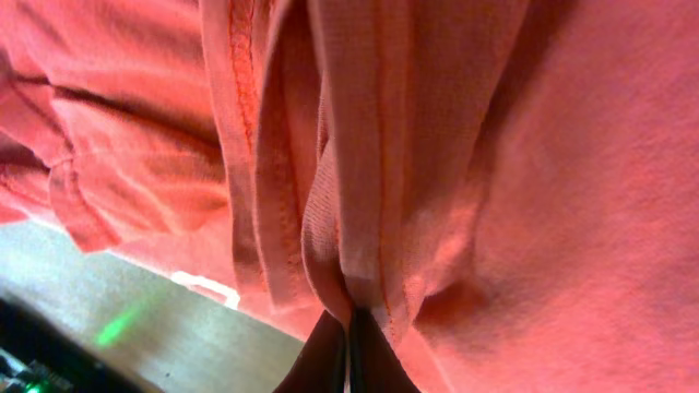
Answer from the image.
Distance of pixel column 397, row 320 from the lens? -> about 0.102 m
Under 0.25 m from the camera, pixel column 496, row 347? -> yep
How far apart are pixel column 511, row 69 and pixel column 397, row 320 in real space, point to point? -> about 0.072 m
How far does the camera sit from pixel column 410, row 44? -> about 0.074 m
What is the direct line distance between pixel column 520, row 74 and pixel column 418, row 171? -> about 0.030 m
